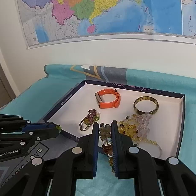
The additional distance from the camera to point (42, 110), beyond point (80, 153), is 300 mm.
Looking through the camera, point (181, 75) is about 302 mm away.
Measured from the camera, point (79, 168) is 69 mm away.
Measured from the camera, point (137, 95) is 326 mm away.
